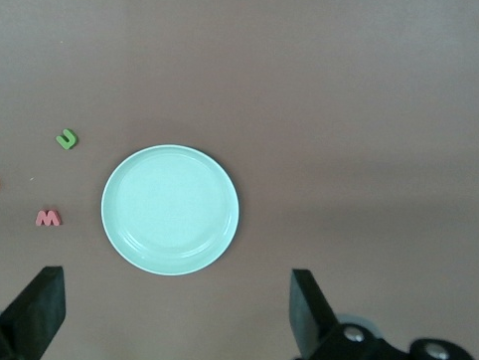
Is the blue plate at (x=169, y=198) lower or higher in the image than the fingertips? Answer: higher
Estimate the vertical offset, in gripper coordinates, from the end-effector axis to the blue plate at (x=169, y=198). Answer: 7.7 cm down
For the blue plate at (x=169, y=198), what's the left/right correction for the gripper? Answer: 4.0 cm left
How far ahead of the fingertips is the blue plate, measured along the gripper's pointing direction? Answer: 40.2 cm
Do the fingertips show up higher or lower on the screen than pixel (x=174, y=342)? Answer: higher
